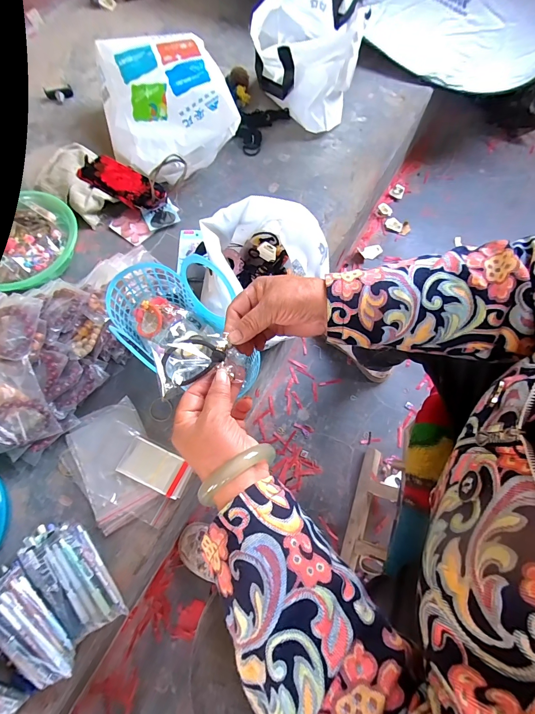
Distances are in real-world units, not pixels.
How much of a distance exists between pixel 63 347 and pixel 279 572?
0.53 meters

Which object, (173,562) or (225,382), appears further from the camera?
(173,562)

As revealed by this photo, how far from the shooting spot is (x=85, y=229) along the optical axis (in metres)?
0.75

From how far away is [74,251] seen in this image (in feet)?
2.36

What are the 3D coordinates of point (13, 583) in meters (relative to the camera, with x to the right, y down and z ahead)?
(-0.373, 0.333, 0.476)

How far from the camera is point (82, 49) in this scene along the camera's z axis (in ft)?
3.34

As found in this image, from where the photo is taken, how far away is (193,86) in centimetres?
74.1

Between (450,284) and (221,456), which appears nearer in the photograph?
(221,456)

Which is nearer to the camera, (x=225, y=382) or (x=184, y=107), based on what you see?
(x=225, y=382)

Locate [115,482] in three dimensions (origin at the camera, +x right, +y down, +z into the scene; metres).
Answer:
(-0.264, 0.218, 0.562)

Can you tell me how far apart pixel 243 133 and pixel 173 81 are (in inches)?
7.70

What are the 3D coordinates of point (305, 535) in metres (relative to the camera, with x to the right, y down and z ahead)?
(0.030, 0.139, 0.252)

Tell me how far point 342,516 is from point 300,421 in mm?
227

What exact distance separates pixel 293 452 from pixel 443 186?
0.98 metres

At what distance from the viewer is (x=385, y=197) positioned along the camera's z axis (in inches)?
41.75

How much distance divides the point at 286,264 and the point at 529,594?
2.097 ft

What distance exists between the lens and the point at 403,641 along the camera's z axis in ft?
0.76

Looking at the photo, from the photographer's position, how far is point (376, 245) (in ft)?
3.17

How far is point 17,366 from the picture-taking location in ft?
1.75

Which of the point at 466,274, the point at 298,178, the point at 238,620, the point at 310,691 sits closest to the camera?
the point at 310,691

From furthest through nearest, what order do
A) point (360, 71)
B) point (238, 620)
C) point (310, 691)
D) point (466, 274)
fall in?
point (360, 71) > point (466, 274) > point (238, 620) > point (310, 691)

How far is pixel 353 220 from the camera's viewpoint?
0.78 m

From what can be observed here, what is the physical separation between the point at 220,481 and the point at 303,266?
487 millimetres
